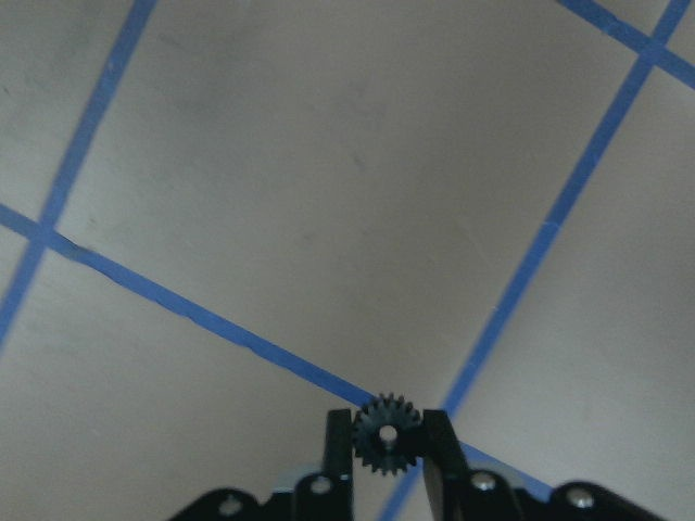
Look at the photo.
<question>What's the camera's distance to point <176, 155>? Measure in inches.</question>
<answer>10.4 inches</answer>
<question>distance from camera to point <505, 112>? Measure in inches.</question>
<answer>10.5 inches</answer>
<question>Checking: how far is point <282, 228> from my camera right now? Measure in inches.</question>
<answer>10.7 inches</answer>
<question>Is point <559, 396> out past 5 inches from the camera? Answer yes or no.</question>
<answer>yes</answer>
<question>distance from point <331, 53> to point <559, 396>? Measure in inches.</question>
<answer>9.0 inches</answer>
